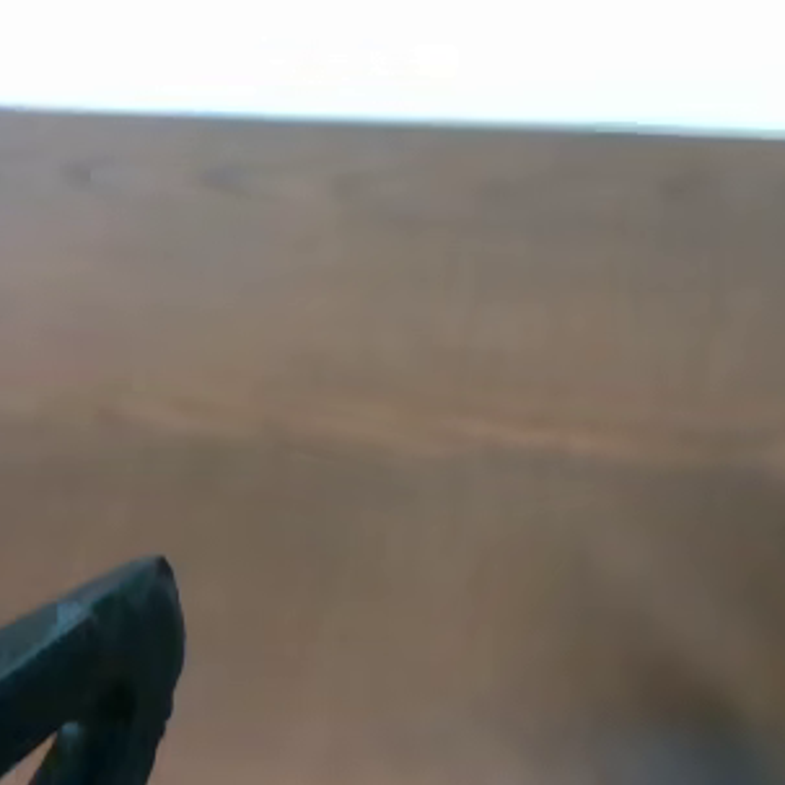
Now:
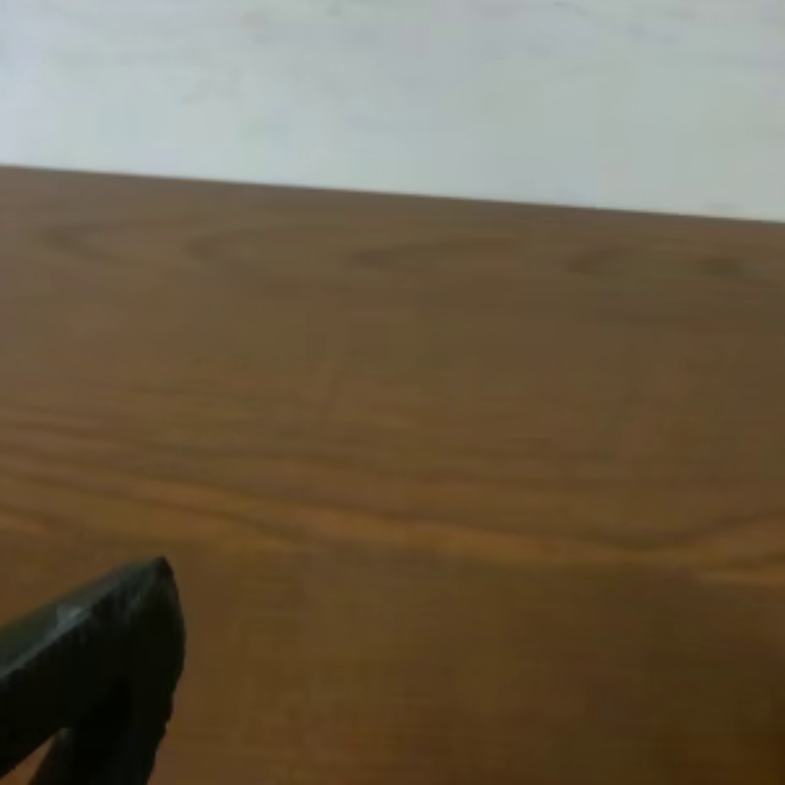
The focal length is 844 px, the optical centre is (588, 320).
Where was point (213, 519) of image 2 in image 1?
[387, 426]
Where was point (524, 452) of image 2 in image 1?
[627, 367]
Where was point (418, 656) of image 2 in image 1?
[554, 532]
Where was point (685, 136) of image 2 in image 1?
[766, 63]
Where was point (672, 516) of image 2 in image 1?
[751, 422]
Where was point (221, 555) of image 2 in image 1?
[397, 455]
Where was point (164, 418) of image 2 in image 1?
[335, 343]
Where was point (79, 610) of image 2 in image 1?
on the gripper
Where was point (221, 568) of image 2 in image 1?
[398, 465]
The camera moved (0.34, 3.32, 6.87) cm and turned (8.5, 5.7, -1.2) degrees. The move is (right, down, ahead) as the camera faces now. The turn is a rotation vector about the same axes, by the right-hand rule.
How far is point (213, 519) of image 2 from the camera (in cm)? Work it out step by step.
Match in image 1: (387, 426)
Lens distortion: small
Corrected for the turn = (387, 426) rotated by (-8.5, -5.7, 1.2) degrees = (284, 556)
Disparity in x = 284 − 213 = 71 px
Pixels from centre = 284 − 588 = -304 px
Depth = (focal length × move right − pixels from centre × move ahead) / disparity = (844 × 0.34 − (-304) × 6.87) / 71 = (286.96 − (-2088.48)) / 71 = 2375.44 / 71 = 33.5 cm
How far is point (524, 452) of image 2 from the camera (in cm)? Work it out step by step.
Match in image 1: (627, 367)
Lens distortion: small
Corrected for the turn = (627, 367) rotated by (-8.5, -5.7, 1.2) degrees = (540, 495)
Disparity in y = 495 − 452 = 43 px
Pixels from centre = 495 − 320 = 175 px
Depth = (focal length × move down − pixels from centre × move ahead) / disparity = (844 × 3.32 − 175 × 6.87) / 43 = (2802.08 − 1202.25) / 43 = 1599.83 / 43 = 37.2 cm
